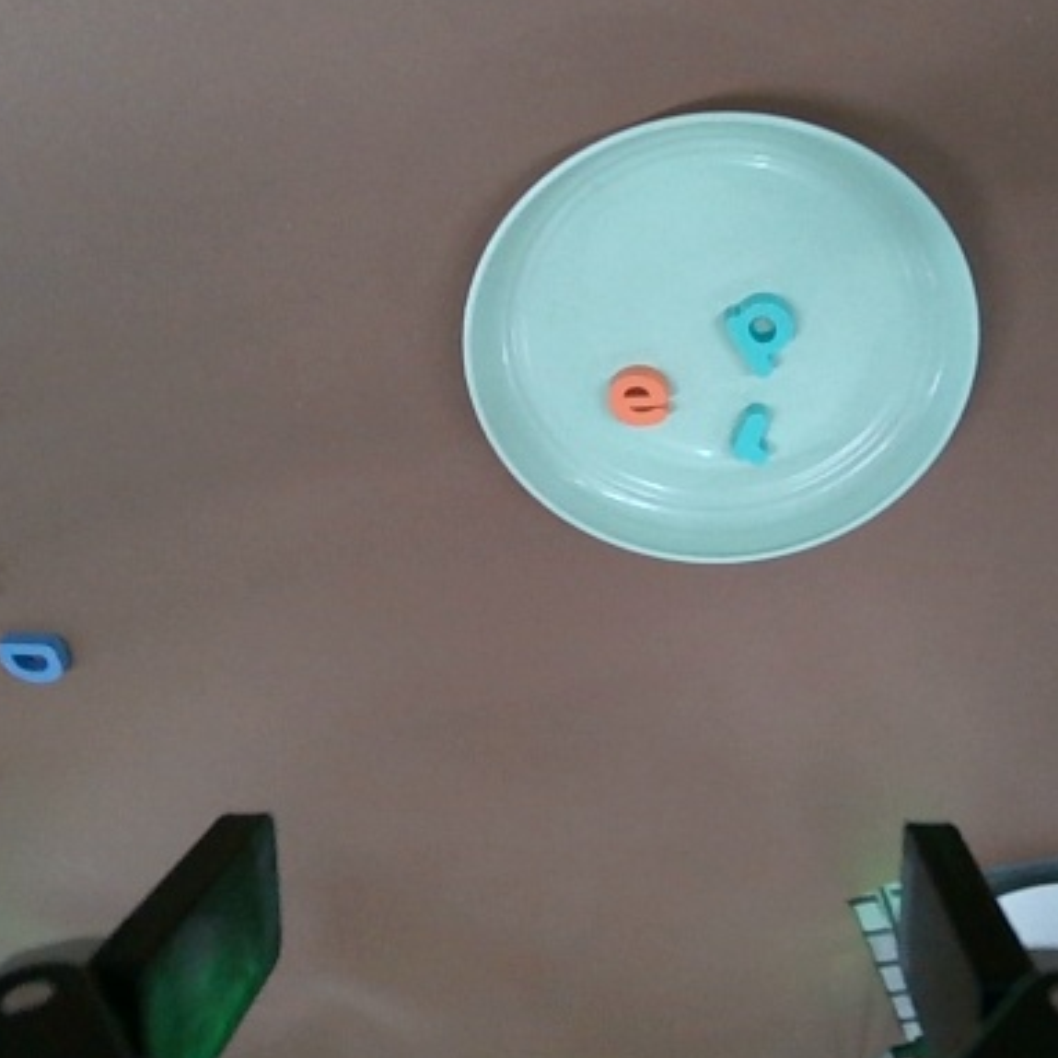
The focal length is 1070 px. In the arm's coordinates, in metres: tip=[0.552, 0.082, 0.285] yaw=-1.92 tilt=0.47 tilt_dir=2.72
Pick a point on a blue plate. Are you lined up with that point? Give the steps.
Blue plate: pixel (708, 247)
Spot straight below the gripper: (658, 201)
Offset right in the picture ~ 0.018 m
Offset up in the picture ~ -0.018 m
Picture right, in the arm's axes = (cos(yaw), sin(yaw)) = (cos(-1.92), sin(-1.92)) = (-0.342, -0.940)
Picture up, in the arm's axes = (-sin(yaw), cos(yaw)) = (0.940, -0.342)
Move = offset right * picture right + offset up * picture up = 0.018 * (-0.342, -0.940) + (-0.018) * (0.940, -0.342) = (-0.023, -0.011) m
Goal = tip + move = (0.552, 0.082) + (-0.023, -0.011) = (0.529, 0.071) m
Distance to move = sqrt((-0.023)**2 + (-0.011)**2) = 0.025 m
Lined up (within 0.02 m)? 0.025 >= 0.02, so no
